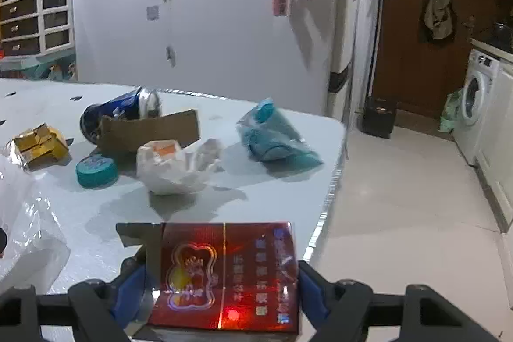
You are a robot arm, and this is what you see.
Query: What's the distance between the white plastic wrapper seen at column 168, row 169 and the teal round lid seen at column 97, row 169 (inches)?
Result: Between the white plastic wrapper seen at column 168, row 169 and the teal round lid seen at column 97, row 169, the distance is 4.2in.
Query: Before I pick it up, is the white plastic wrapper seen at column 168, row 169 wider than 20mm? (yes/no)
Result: Yes
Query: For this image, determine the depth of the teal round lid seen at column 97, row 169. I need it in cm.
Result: The camera is separated from the teal round lid seen at column 97, row 169 by 34.4cm.
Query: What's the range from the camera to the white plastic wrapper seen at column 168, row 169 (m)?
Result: The camera sees the white plastic wrapper seen at column 168, row 169 at a depth of 0.290m.
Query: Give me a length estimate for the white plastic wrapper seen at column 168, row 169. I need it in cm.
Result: At full length, the white plastic wrapper seen at column 168, row 169 measures close to 7.8cm.
